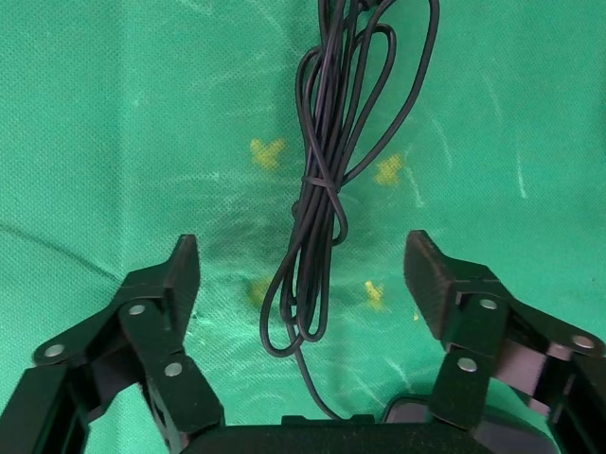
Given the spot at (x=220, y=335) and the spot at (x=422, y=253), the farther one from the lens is the spot at (x=220, y=335).
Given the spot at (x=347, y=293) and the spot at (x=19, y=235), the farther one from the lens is the spot at (x=347, y=293).
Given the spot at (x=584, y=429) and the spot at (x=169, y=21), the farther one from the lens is the spot at (x=169, y=21).
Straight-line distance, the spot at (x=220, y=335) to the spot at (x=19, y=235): 0.090 meters.
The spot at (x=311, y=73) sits 0.161 meters from the camera.
